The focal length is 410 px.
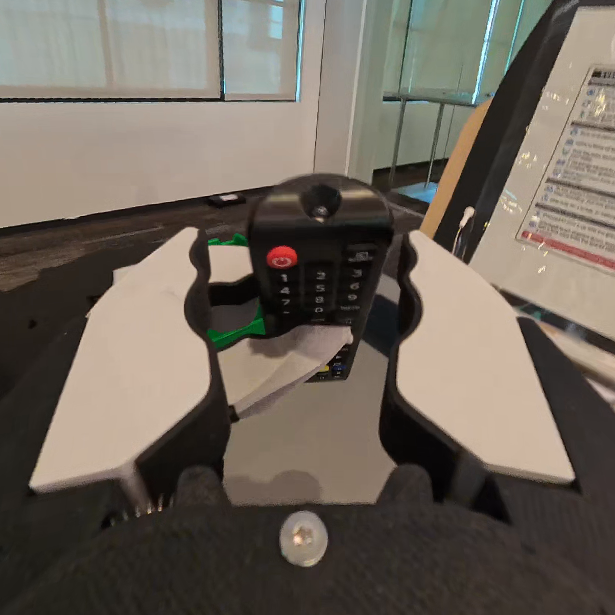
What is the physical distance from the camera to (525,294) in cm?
41.5

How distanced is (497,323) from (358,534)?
5.5 cm

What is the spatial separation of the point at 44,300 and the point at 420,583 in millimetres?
171

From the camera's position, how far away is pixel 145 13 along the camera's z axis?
7.709 ft

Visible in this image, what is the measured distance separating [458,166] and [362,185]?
0.402 m

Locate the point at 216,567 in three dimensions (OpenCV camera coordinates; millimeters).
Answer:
(-10, 29, 52)

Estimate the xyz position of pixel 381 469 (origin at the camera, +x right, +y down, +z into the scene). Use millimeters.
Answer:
(73, 154, 429)

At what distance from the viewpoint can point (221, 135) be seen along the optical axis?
2.987 meters

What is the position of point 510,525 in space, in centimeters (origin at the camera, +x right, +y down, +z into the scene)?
(2.7, 2.8, 5.9)

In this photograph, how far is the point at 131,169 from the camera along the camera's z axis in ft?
8.857

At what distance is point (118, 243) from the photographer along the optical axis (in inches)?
96.10

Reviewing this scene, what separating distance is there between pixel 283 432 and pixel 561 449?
409 mm

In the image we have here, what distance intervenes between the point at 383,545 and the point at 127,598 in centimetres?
2.9

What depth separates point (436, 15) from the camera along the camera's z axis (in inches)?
154.73

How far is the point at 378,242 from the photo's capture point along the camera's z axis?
0.124 metres

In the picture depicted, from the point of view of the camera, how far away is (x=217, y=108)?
2.867 metres

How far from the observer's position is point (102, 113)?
7.965 feet
